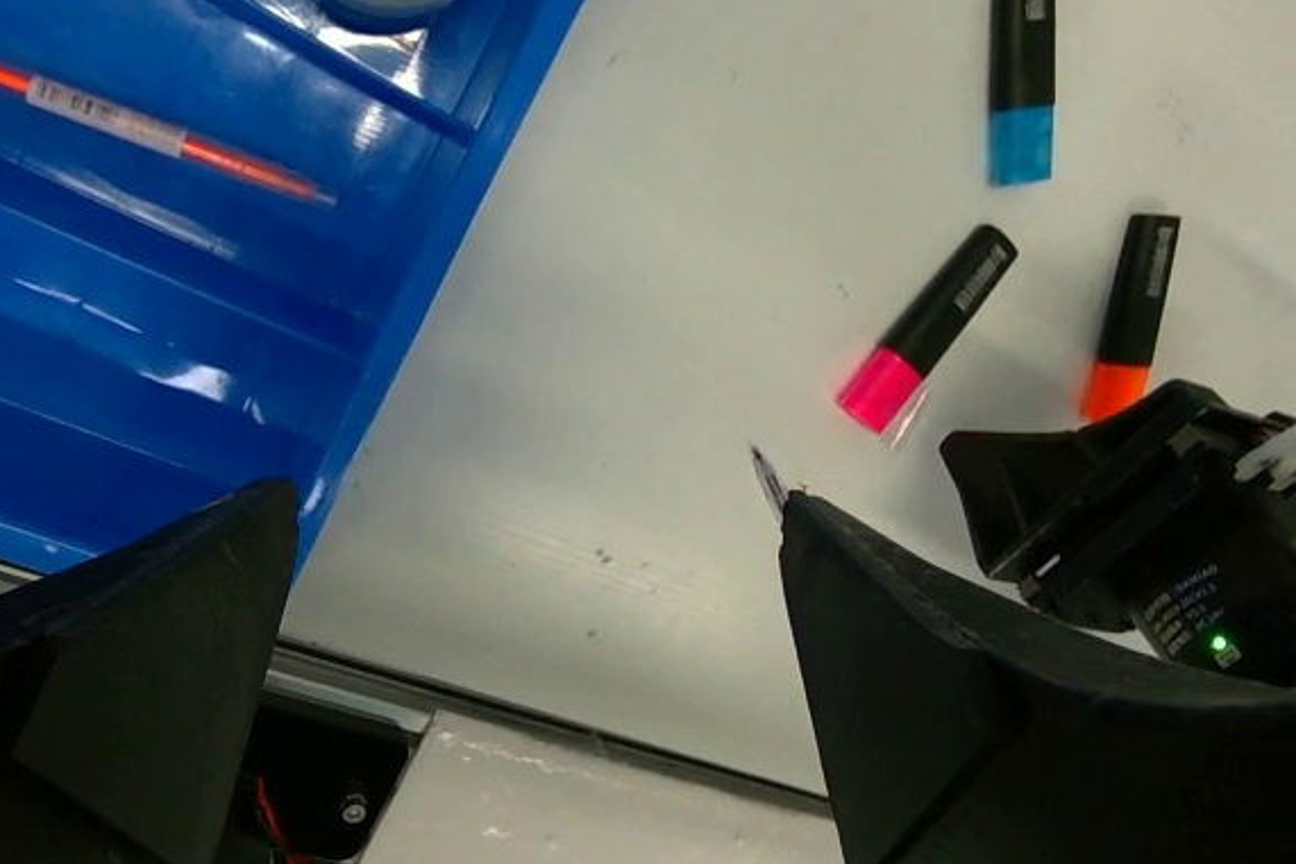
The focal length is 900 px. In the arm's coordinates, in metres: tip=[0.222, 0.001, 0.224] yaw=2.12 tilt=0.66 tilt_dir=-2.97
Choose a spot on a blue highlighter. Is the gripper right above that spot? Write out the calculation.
Blue highlighter: at (1020, 46)
Where the gripper would land: (408, 305)
Gap right in the picture ≈ 0.254 m
Gap up in the picture ≈ 0.101 m
Picture right, in the arm's axes = (cos(yaw), sin(yaw)) = (cos(2.12), sin(2.12)) = (-0.522, 0.853)
Picture up, in the arm's axes = (-sin(yaw), cos(yaw)) = (-0.853, -0.522)
Move = gap right × picture right + gap up × picture up = 0.254 × (-0.522, 0.853) + 0.101 × (-0.853, -0.522) = (-0.219, 0.164) m
Goal = tip + move = (0.222, 0.001) + (-0.219, 0.164) = (0.003, 0.165) m
Length of the move = √((-0.219)² + 0.164²) = 0.274 m
Lined up (within 0.02 m)? 0.274 ≥ 0.02, so no
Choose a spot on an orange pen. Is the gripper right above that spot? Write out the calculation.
Orange pen: at (41, 91)
Where the gripper would land: (408, 305)
Gap right in the picture ≈ -0.116 m
Gap up in the picture ≈ 0.076 m
Picture right, in the arm's axes = (cos(yaw), sin(yaw)) = (cos(2.12), sin(2.12)) = (-0.522, 0.853)
Picture up, in the arm's axes = (-sin(yaw), cos(yaw)) = (-0.853, -0.522)
Move = gap right × picture right + gap up × picture up = -0.116 × (-0.522, 0.853) + 0.076 × (-0.853, -0.522) = (-0.004, -0.139) m
Goal = tip + move = (0.222, 0.001) + (-0.004, -0.139) = (0.218, -0.138) m
Length of the move = √((-0.004)² + (-0.139)²) = 0.139 m
Lined up (within 0.02 m)? 0.139 ≥ 0.02, so no
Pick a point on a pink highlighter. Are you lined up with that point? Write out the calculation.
Pink highlighter: at (911, 350)
Where the gripper would land: (408, 305)
Gap right in the picture ≈ 0.218 m
Gap up in the picture ≈ -0.027 m
Picture right, in the arm's axes = (cos(yaw), sin(yaw)) = (cos(2.12), sin(2.12)) = (-0.522, 0.853)
Picture up, in the arm's axes = (-sin(yaw), cos(yaw)) = (-0.853, -0.522)
Move = gap right × picture right + gap up × picture up = 0.218 × (-0.522, 0.853) + (-0.027) × (-0.853, -0.522) = (-0.091, 0.200) m
Goal = tip + move = (0.222, 0.001) + (-0.091, 0.200) = (0.131, 0.201) m
Length of the move = √((-0.091)² + 0.200²) = 0.220 m
Lined up (within 0.02 m)? 0.220 ≥ 0.02, so no
